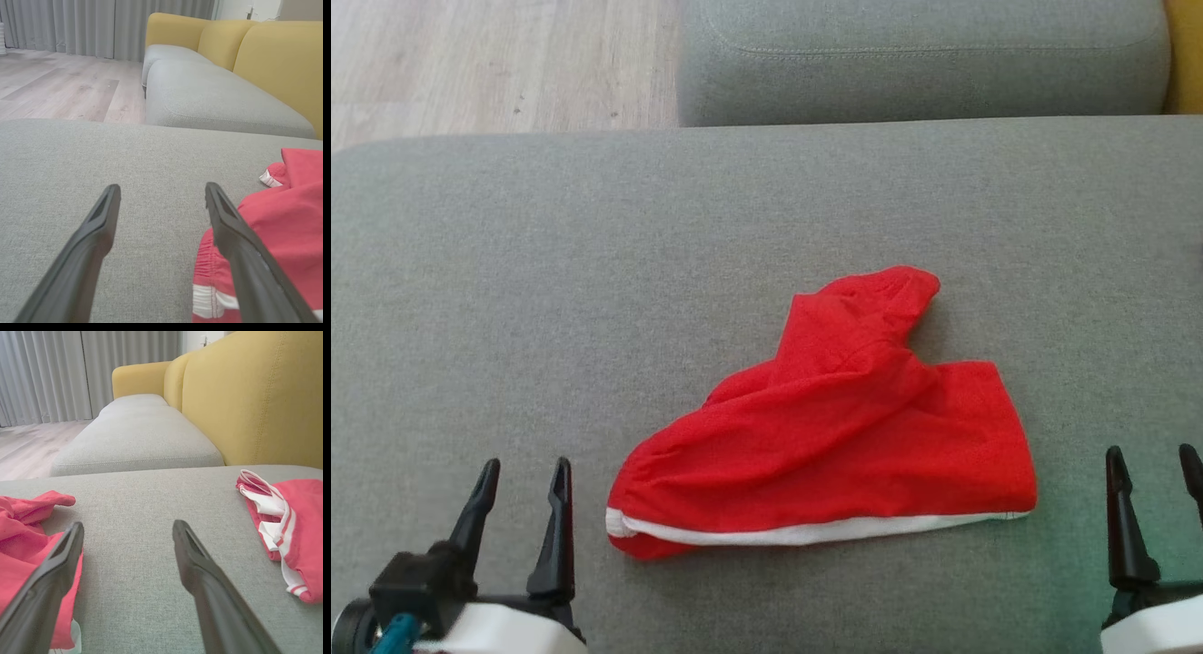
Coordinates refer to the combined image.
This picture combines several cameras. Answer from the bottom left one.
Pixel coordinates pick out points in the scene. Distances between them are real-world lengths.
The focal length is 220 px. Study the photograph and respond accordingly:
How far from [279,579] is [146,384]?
289.4 centimetres

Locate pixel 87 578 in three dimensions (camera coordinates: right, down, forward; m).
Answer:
(-0.074, 0.086, 0.207)

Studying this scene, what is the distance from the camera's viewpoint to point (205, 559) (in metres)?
0.084

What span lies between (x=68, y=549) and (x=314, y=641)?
7.88 inches

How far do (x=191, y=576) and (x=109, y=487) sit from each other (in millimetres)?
320

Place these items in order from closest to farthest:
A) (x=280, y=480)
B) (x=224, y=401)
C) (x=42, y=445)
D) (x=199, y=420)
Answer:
(x=280, y=480), (x=224, y=401), (x=199, y=420), (x=42, y=445)

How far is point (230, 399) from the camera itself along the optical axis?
0.747 meters

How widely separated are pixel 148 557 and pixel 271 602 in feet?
0.381

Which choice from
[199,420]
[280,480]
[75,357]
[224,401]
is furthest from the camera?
[75,357]

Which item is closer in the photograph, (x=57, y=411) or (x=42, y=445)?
(x=42, y=445)

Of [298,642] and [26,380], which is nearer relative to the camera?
[298,642]

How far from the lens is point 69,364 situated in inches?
129.68

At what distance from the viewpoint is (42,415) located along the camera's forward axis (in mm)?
3544

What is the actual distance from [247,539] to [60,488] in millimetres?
313

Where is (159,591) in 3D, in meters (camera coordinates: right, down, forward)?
(-0.002, 0.092, 0.200)

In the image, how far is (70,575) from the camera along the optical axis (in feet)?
0.259

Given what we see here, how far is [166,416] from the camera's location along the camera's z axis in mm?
1130

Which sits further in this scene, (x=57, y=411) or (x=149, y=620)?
(x=57, y=411)

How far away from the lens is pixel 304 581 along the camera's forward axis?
19.5cm

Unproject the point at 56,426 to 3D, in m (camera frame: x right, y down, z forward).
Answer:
(-1.601, -1.031, 3.269)

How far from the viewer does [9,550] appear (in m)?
0.188

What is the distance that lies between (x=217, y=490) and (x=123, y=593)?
0.783ft

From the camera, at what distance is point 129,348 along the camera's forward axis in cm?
333.0
